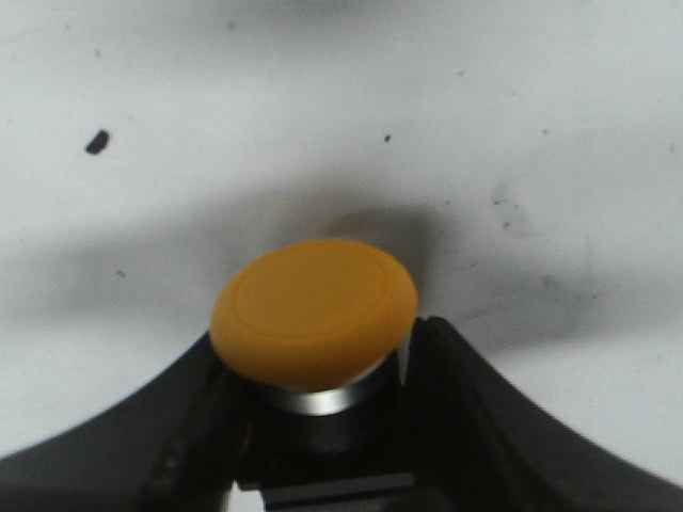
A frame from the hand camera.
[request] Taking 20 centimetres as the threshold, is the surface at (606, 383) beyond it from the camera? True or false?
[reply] false
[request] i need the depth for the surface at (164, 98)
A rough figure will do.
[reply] 11 centimetres
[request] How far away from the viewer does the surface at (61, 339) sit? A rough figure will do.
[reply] 13 centimetres
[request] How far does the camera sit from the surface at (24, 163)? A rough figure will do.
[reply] 11 centimetres
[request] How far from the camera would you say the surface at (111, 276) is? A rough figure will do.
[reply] 12 centimetres
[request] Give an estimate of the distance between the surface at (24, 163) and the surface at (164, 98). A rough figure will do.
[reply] 3 centimetres
